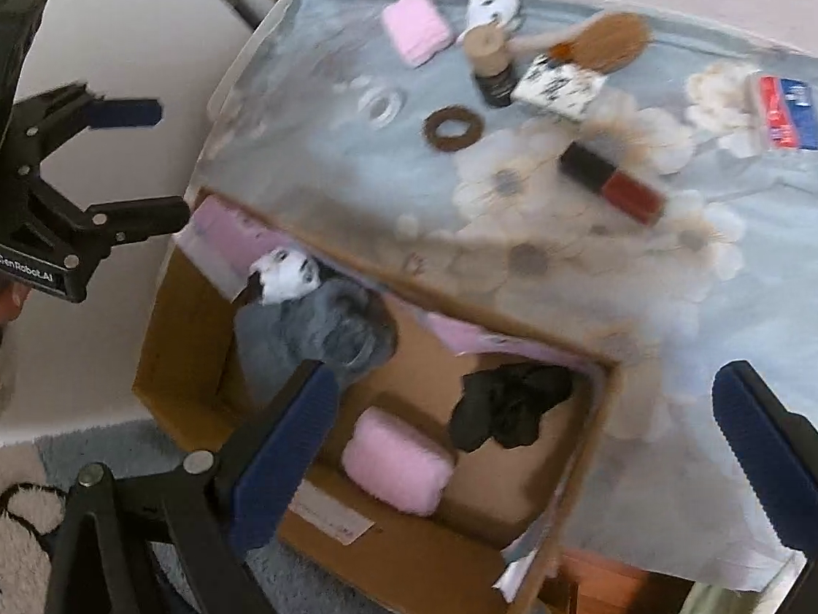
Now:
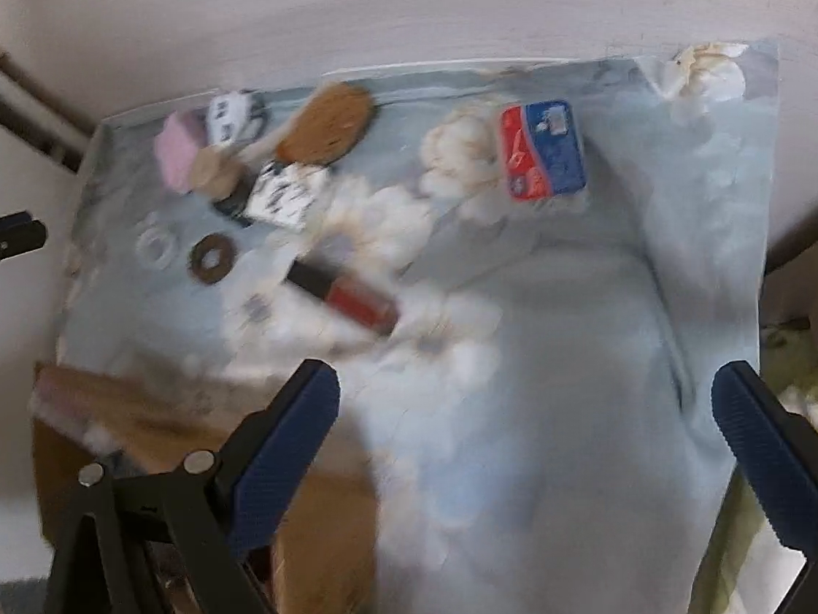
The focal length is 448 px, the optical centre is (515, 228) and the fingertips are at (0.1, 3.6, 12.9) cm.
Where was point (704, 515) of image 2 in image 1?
out of view
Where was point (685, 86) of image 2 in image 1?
out of view
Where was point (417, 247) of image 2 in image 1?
[682, 161]
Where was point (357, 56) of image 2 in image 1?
out of view
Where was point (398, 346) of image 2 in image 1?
[662, 236]
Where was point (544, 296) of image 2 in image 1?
[781, 222]
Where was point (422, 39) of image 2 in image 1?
[707, 2]
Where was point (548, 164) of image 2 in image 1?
[797, 125]
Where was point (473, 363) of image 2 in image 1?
[723, 262]
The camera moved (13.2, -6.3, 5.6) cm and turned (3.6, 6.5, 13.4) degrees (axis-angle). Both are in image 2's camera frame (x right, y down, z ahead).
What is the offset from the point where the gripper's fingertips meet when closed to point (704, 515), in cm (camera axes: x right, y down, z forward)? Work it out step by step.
Same point in image 1: out of view, so can't triangulate
Estimated depth: about 16.9 cm
Right of the camera: about 9.1 cm
Down from the camera: about 13.9 cm
Offset = (right, down, depth) - fingertips = (9.1, 13.9, 16.9) - (0.1, 3.6, 12.9) = (9.0, 10.3, 4.0) cm
Between the fingers? no
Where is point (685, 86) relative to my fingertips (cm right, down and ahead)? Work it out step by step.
Same point in image 1: out of view, so can't triangulate
Estimated depth: about 22.0 cm
Right of the camera: about 9.1 cm
Down from the camera: about -7.6 cm
Offset = (right, down, depth) - fingertips = (9.1, -7.6, 22.0) - (0.1, 3.6, 12.9) = (9.0, -11.2, 9.1) cm
Between the fingers? no
